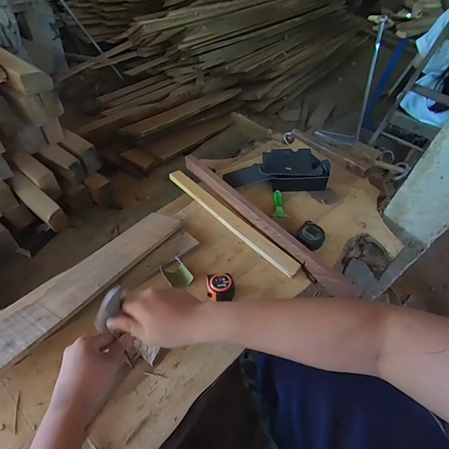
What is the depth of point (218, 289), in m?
0.662
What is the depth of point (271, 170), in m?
0.978
